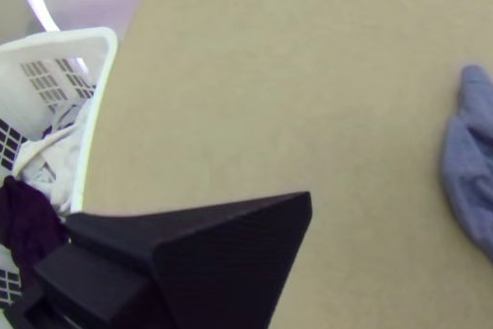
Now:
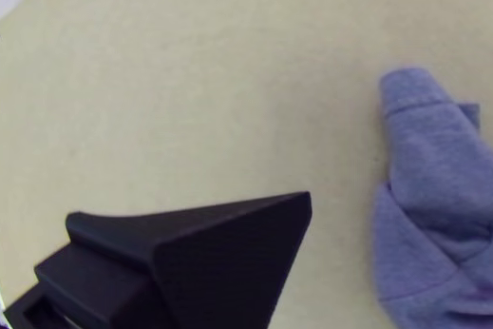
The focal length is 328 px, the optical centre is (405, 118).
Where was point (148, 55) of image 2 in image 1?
[328, 22]
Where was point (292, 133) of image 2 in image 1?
[410, 85]
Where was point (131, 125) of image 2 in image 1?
[310, 52]
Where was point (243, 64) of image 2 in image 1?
[388, 45]
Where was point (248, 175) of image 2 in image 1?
[381, 97]
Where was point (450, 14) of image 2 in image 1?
out of view
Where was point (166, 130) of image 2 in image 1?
[335, 62]
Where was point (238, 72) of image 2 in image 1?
[385, 48]
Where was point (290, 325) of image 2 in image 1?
[381, 184]
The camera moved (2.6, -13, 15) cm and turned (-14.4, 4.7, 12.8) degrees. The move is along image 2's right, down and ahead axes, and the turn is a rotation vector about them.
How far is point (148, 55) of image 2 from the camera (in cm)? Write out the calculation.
Same point in image 1: (328, 22)
Lens distortion: too large to triangulate
Estimated depth ≈ 17.3 cm
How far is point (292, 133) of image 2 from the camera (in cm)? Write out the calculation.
Same point in image 1: (410, 85)
Lens distortion: too large to triangulate
Estimated depth ≈ 18.9 cm
